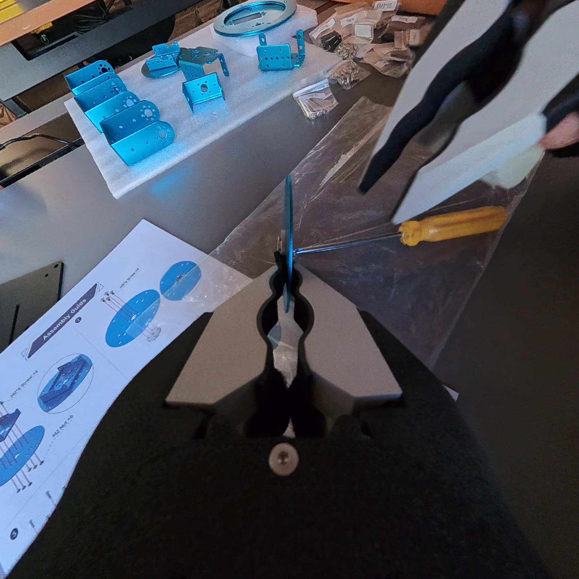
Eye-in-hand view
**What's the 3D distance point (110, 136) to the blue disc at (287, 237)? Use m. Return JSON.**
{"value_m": 0.296}

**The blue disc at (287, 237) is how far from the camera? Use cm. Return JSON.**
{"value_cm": 11.8}

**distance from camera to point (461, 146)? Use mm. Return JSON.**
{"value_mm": 107}

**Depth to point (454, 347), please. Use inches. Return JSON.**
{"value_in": 5.7}

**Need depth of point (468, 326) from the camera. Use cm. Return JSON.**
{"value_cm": 14.9}

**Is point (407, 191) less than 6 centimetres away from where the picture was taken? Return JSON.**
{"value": false}

